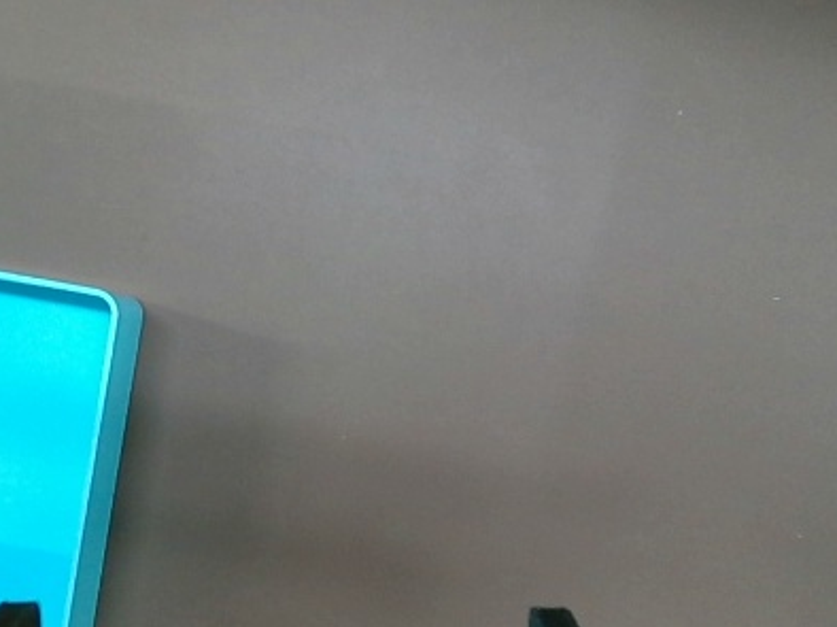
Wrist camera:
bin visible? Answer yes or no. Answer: yes
